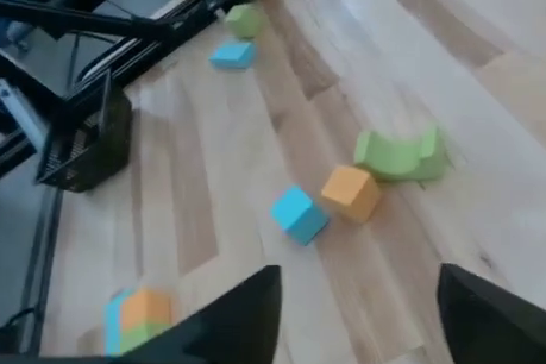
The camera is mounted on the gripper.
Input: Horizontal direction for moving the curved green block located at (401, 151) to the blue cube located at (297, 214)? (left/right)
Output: left
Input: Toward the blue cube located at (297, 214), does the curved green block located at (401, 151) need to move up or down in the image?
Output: down
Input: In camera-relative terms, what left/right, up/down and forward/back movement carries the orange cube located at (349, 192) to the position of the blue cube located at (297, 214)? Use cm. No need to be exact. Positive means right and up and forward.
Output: -4, -2, 1
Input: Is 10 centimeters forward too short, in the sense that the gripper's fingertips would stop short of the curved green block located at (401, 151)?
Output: yes
